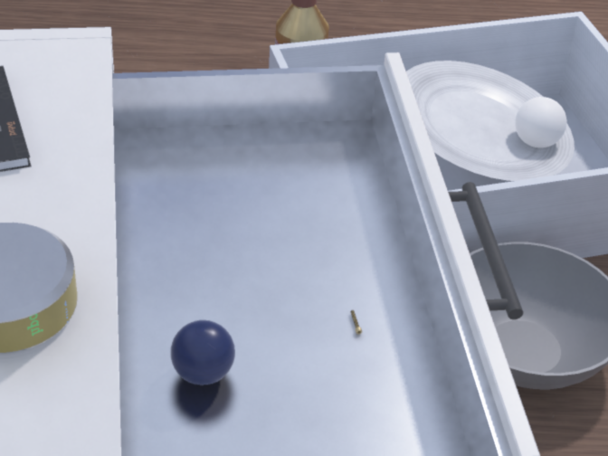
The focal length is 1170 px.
Q: Estimate, in the real 3D scene, the distance from the ball at (203, 352) to the surface at (298, 143). Reply in plain English.
A: My estimate is 282 millimetres.
Q: At what distance from the camera does the ball at (203, 352) appear? Reply in plain English.
A: 752 millimetres.
Q: What's the range from the camera to the surface at (582, 109)? Reply in plain English.
A: Somewhere near 1464 millimetres.
Q: What's the distance from my viewpoint to the plate at (482, 121)? Reply in plain English.
A: The depth is 1334 millimetres.
Q: How far into the scene is the can at (3, 288), counting from the camera? Reply in plain English.
A: Somewhere near 678 millimetres.
Q: I need to know which is nearer the camera, the surface at (298, 143) or the surface at (574, 347). Reply in plain English.
A: Closer: the surface at (298, 143)
Q: i need the depth for the surface at (327, 423)
Reply in plain English.
A: Approximately 761 millimetres.
Q: distance camera the surface at (445, 285)
Reply in plain English.
A: Around 791 millimetres.
